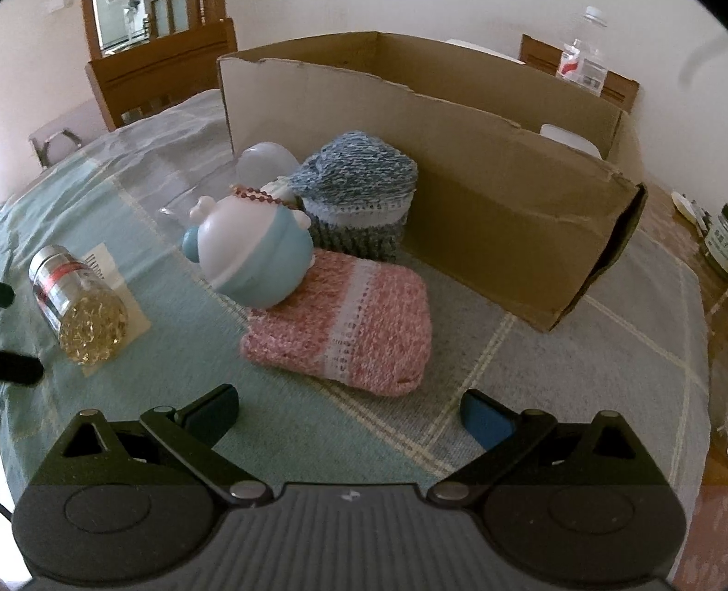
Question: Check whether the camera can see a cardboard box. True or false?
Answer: True.

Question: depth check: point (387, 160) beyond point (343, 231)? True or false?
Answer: False.

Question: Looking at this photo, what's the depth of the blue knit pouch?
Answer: 15.0 centimeters.

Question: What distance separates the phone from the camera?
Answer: Not in the image.

